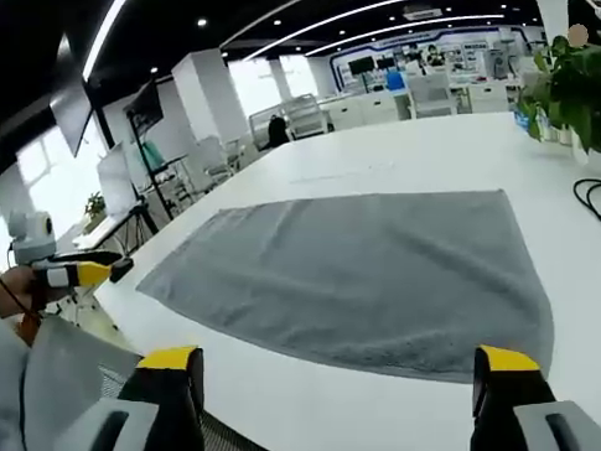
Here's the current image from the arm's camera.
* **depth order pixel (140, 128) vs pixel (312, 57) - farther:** pixel (312, 57)
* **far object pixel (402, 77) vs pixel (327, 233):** pixel (402, 77)
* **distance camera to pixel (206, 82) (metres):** 4.07
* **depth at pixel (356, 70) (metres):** 5.27
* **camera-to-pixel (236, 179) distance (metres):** 1.07
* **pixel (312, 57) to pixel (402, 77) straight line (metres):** 3.79
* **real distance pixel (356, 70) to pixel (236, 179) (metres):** 5.64
